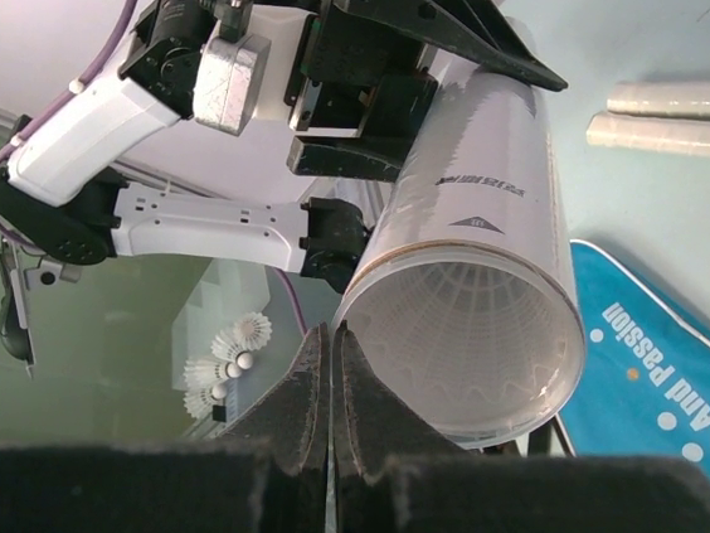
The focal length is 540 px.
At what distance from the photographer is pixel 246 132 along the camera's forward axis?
842mm

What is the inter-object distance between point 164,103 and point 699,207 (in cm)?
40.4

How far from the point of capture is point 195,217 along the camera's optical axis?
541 millimetres

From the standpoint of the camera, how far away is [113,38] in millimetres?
386

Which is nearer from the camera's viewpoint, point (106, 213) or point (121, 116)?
point (121, 116)

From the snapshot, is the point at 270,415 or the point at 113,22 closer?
the point at 270,415

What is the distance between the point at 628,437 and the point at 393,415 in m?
0.367

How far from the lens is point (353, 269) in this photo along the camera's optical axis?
580mm

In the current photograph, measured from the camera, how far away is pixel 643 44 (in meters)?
0.498

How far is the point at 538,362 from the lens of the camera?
0.158 m

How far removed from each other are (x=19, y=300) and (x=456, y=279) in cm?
72.6

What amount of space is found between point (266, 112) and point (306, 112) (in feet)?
0.075

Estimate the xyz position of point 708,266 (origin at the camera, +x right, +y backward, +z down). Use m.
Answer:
(0.254, -0.396, 0.000)

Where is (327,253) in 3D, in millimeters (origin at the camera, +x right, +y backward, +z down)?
(-29, -569, -13)

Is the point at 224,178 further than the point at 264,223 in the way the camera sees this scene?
Yes

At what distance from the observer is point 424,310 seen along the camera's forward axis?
6.80 inches

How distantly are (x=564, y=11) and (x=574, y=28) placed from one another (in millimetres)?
32

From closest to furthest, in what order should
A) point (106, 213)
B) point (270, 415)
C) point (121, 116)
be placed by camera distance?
point (270, 415) < point (121, 116) < point (106, 213)

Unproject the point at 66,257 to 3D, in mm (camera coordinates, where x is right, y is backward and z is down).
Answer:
(-281, -516, -8)

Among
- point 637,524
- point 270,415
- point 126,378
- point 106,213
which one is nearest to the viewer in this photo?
point 637,524

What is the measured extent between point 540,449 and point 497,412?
0.330 metres

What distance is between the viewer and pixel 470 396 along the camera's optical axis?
165 millimetres

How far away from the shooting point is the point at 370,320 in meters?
0.161
